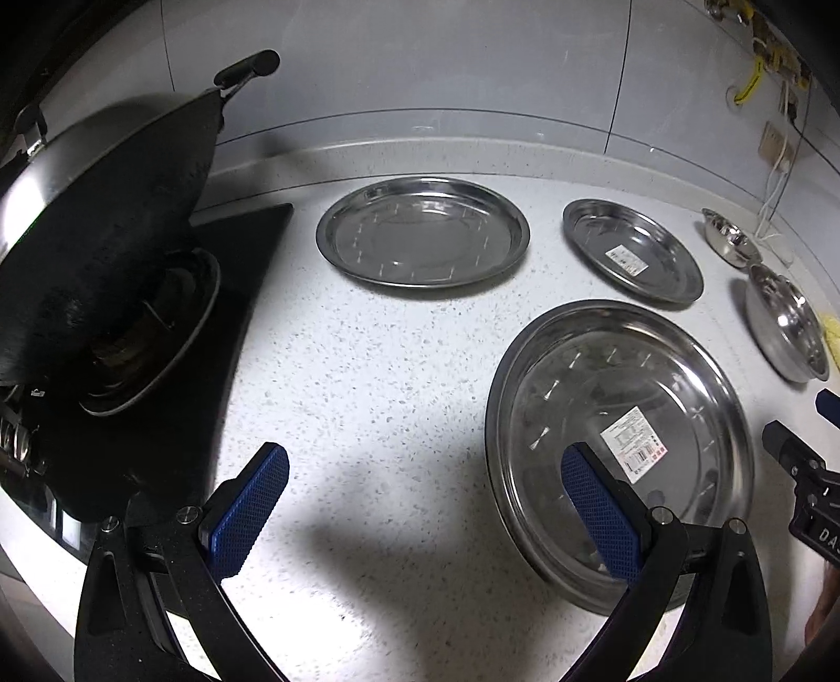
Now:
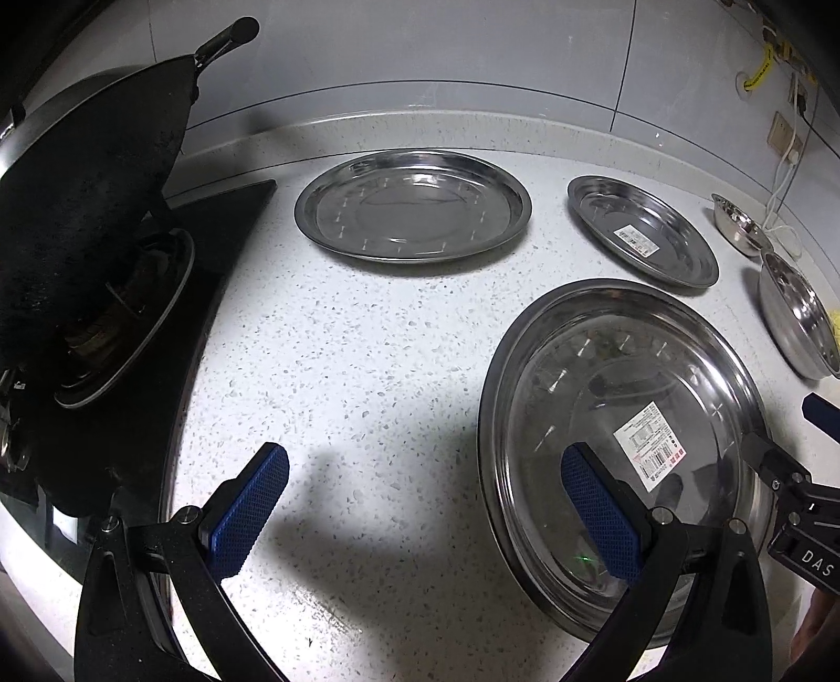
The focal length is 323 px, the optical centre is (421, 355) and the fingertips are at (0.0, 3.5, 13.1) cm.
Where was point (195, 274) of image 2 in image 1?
[222, 294]
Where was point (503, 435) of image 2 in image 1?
[506, 436]
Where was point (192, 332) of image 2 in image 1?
[225, 348]
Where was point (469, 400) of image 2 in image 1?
[476, 407]
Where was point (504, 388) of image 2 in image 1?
[506, 396]
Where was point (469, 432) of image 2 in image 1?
[477, 433]
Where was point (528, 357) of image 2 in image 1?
[526, 369]
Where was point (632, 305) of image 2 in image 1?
[619, 322]
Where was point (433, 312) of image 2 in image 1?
[444, 331]
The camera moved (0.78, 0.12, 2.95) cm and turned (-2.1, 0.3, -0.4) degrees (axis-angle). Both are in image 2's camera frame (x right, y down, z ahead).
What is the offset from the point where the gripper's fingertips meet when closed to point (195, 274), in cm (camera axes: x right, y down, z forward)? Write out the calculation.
Same point in image 1: (222, 294)
Lens distortion: too large to triangulate
Estimated depth ~ 20.8 cm
Right of the camera ~ -18.3 cm
Down from the camera ~ -6.5 cm
From the fingertips = (right, down, depth) - fingertips = (-18.3, -6.5, 20.8) - (0.0, 3.5, 13.1) = (-18.3, -10.0, 7.7) cm
Between the fingers? no
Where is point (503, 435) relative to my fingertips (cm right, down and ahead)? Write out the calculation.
Same point in image 1: (506, 436)
Lens distortion: too large to triangulate
Estimated depth ~ 13.6 cm
Right of the camera ~ 3.6 cm
Down from the camera ~ 3.5 cm
From the fingertips = (right, down, depth) - fingertips = (3.6, 3.5, 13.6) - (0.0, 3.5, 13.1) = (3.6, 0.0, 0.5) cm
Between the fingers? maybe
